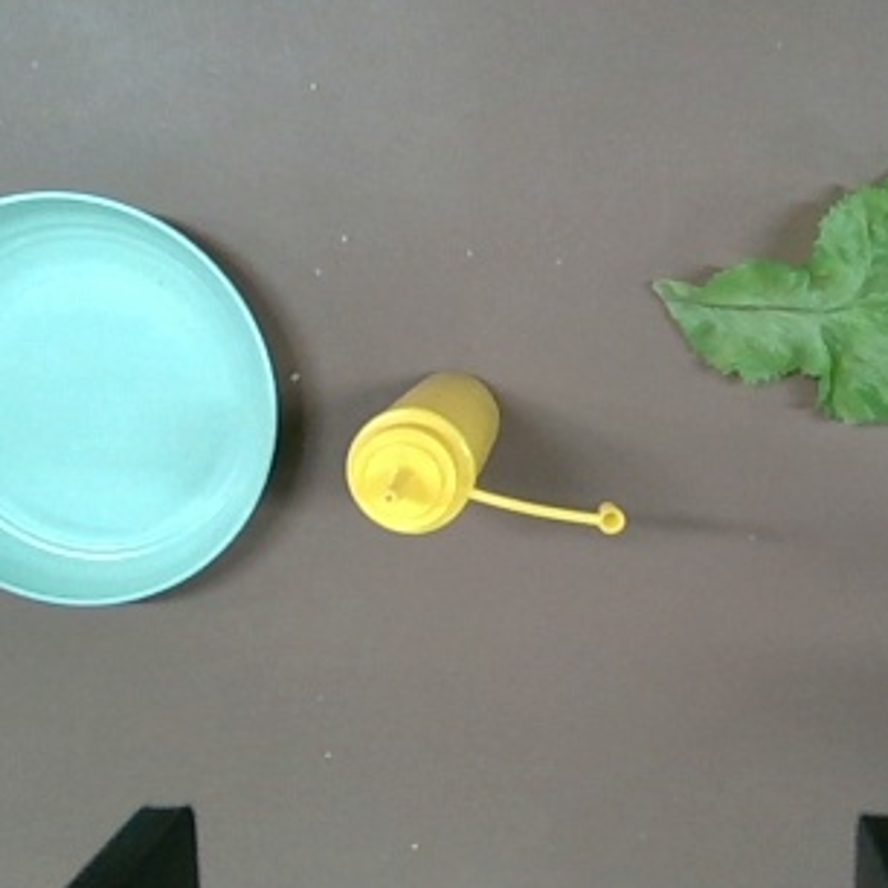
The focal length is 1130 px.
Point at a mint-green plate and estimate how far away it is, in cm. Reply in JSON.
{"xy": [65, 367], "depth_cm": 54.5}
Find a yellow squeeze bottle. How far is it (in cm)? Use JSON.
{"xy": [419, 454], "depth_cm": 40.6}
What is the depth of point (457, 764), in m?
0.585
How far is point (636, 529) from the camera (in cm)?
56.2
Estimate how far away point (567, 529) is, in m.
0.563
